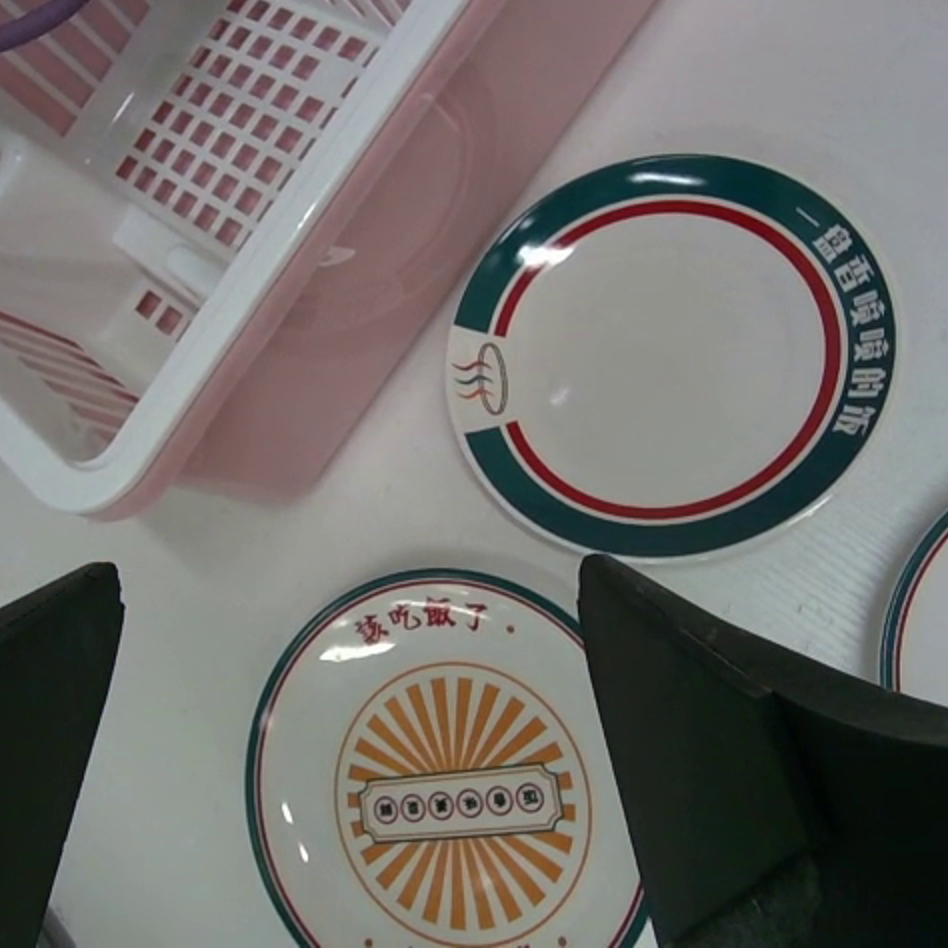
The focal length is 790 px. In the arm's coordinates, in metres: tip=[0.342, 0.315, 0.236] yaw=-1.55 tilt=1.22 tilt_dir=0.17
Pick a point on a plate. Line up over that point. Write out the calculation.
Plate: pixel (673, 347)
Spot straight below the gripper: (550, 658)
Gap right in the picture: about 0.064 m
Gap up in the picture: about 0.127 m
Picture right, in the arm's axes = (cos(yaw), sin(yaw)) = (cos(-1.55), sin(-1.55)) = (0.021, -1.000)
Picture up, in the arm's axes = (-sin(yaw), cos(yaw)) = (1.000, 0.021)
Move = gap right * picture right + gap up * picture up = 0.064 * (0.021, -1.000) + 0.127 * (1.000, 0.021) = (0.128, -0.061) m
Target = tip + move = (0.342, 0.315) + (0.128, -0.061) = (0.470, 0.254) m
Distance to move = sqrt(0.128^2 + (-0.061)^2) = 0.142 m
Lined up to begin with (within 0.02 m)? 0.142 >= 0.02, so no
